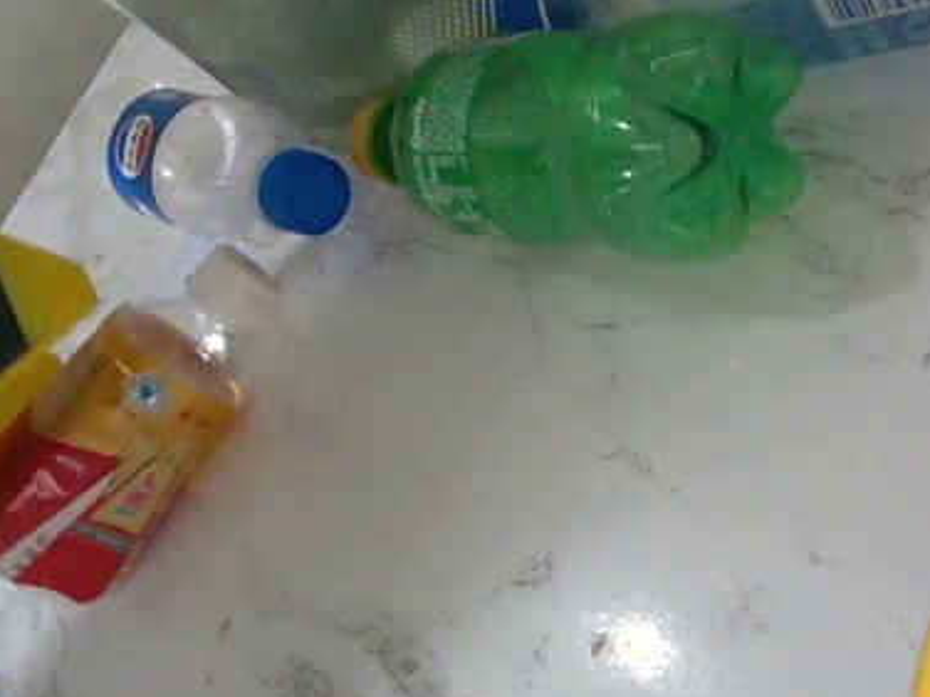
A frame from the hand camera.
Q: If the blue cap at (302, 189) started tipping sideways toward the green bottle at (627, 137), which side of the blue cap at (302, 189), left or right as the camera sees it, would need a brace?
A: Right.
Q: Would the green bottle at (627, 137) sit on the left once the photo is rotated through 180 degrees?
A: Yes.
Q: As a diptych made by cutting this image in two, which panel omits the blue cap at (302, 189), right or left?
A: Right.
